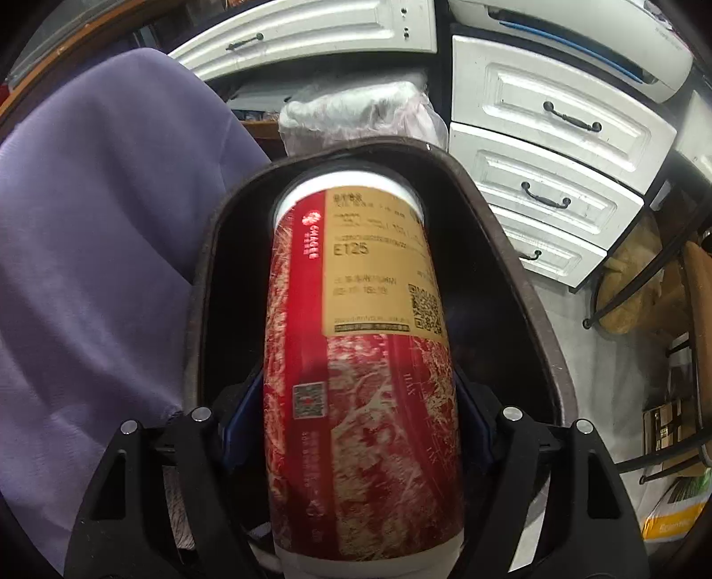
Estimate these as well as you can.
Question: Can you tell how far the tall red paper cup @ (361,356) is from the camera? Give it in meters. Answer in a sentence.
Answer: The range from the camera to the tall red paper cup @ (361,356) is 0.075 meters.

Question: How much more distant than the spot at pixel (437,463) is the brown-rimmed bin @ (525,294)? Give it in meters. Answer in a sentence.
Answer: The depth of the brown-rimmed bin @ (525,294) exceeds that of the spot at pixel (437,463) by 0.064 meters.

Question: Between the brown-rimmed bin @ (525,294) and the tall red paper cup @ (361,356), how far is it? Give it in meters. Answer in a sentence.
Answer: In the real scene, the tall red paper cup @ (361,356) and the brown-rimmed bin @ (525,294) are separated by 0.108 meters, point to point.

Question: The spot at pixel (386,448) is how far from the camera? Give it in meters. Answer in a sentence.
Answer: The spot at pixel (386,448) lies at roughly 0.064 meters from the camera.

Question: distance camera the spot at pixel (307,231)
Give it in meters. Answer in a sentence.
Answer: In this image, the depth of the spot at pixel (307,231) is roughly 0.097 meters.

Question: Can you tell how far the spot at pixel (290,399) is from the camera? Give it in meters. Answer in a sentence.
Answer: Relative to the camera, the spot at pixel (290,399) sits at a depth of 0.074 meters.

